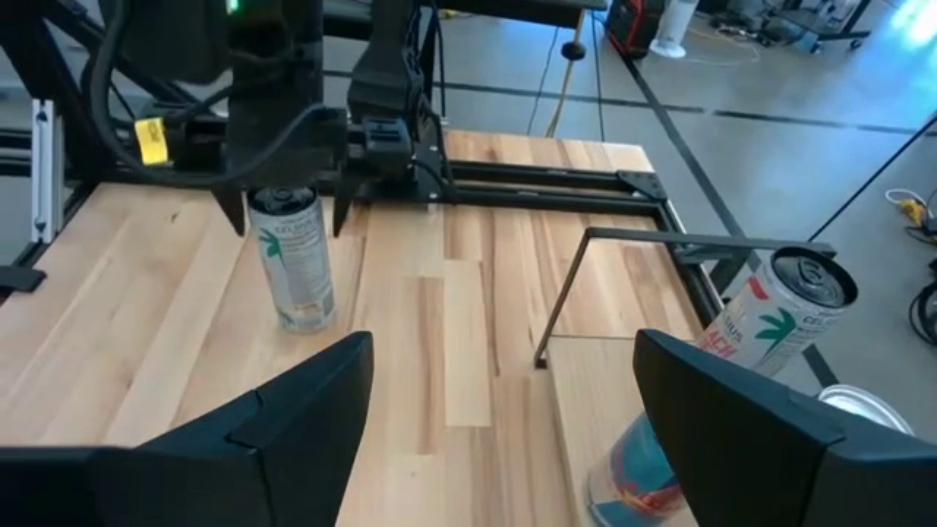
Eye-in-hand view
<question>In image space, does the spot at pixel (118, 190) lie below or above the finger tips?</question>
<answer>above</answer>
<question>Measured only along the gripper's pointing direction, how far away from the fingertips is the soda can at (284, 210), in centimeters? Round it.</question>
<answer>26 cm</answer>
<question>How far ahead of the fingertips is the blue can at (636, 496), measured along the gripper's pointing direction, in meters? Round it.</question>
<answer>0.12 m</answer>
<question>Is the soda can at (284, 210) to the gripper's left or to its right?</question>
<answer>left</answer>
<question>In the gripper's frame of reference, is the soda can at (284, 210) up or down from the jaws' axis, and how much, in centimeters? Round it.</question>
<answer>3 cm down</answer>
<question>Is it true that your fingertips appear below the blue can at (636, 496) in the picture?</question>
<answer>no</answer>
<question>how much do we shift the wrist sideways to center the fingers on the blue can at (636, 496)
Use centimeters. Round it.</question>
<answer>9 cm right</answer>
